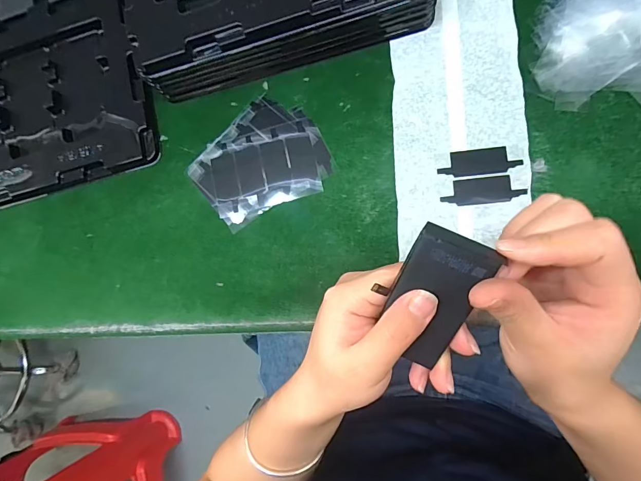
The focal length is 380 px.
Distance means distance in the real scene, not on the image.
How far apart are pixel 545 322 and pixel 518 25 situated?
220mm

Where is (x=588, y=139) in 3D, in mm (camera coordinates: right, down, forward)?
(182, -68, 252)

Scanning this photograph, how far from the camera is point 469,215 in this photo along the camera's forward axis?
0.26m

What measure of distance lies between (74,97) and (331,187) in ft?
0.79

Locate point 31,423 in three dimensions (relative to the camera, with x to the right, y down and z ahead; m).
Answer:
(-0.886, 0.561, 1.167)

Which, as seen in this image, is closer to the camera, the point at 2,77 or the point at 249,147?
the point at 249,147

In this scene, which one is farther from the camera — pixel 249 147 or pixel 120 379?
pixel 120 379

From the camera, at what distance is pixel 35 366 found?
3.707 feet

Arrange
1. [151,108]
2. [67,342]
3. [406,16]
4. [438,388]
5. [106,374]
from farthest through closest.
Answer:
1. [106,374]
2. [67,342]
3. [151,108]
4. [406,16]
5. [438,388]

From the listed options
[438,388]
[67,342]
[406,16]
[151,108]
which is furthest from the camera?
[67,342]

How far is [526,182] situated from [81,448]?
146.4 centimetres

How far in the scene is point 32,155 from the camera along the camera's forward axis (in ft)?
1.07

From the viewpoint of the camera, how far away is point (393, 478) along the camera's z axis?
0.938 feet

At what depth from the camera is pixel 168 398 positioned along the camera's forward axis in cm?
147.6

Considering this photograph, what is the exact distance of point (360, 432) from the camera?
371mm

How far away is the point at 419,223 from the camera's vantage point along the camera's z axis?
0.873ft

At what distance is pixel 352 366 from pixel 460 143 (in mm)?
177

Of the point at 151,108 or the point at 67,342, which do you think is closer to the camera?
the point at 151,108

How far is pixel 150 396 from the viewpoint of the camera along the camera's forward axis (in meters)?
1.43

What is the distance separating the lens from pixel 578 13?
260 millimetres

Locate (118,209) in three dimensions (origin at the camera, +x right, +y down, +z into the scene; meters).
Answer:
(-0.168, -0.026, 0.318)

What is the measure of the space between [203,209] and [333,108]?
0.421ft

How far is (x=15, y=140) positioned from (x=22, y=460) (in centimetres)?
109.0
